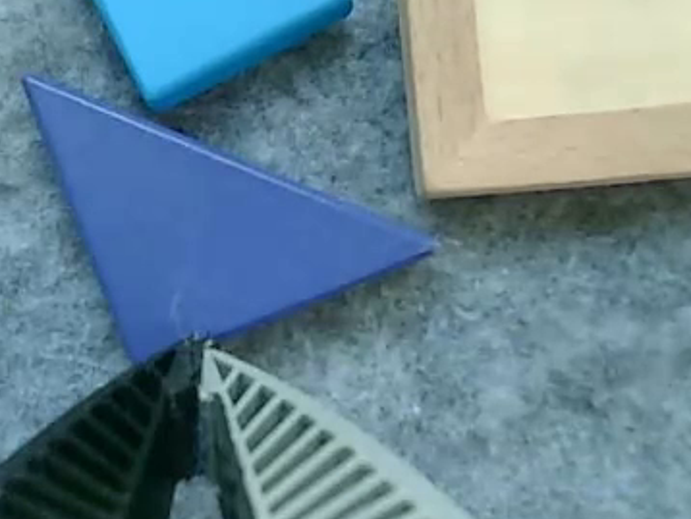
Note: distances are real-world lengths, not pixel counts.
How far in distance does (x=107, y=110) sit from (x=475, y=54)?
5.3 centimetres

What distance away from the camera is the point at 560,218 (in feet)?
0.44

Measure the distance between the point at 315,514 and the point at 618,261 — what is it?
2.58 inches

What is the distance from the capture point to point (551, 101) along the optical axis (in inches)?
5.20

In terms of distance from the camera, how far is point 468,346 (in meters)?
0.13

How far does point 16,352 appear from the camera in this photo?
129 millimetres

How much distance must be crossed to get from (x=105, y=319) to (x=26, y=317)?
0.01m

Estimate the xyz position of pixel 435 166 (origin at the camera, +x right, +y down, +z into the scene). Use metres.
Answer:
(0.013, -0.013, 0.125)

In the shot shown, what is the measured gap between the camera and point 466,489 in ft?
0.43

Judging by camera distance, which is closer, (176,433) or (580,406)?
(176,433)

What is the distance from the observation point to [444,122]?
0.12 m

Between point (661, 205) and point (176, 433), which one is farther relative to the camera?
point (661, 205)

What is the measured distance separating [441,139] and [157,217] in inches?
1.64

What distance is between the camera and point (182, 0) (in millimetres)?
125

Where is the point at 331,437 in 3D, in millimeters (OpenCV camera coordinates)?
(-2, 21, 106)

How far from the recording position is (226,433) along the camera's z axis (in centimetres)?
10.7

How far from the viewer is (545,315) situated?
0.13m

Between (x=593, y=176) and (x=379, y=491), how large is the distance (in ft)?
0.18

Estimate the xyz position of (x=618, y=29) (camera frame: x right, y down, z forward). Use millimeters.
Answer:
(40, -34, 133)
